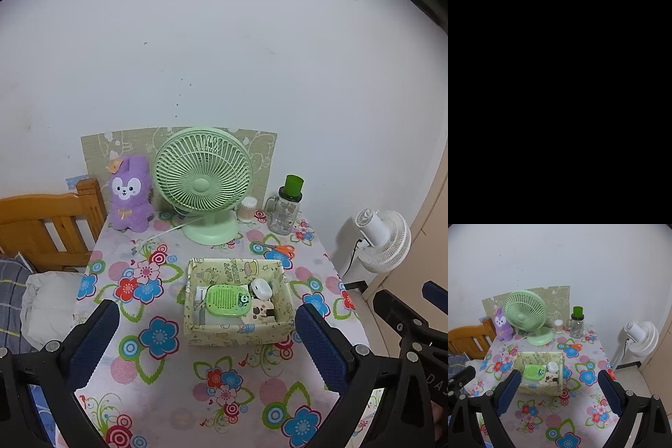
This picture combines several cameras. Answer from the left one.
**Find the distance between the green oval gadget at <227, 298> and the camera.
1: 16 in 2: 63 in 3: 40 in 4: 25 in**
1

**How far is it from the spot at pixel <301, 316> over to the spot at pixel <358, 160>?
1: 17 in 2: 9 in 3: 33 in**
3

**What distance is the spot at pixel <169, 420> from the camera at?
1: 5 in 2: 9 in**
2

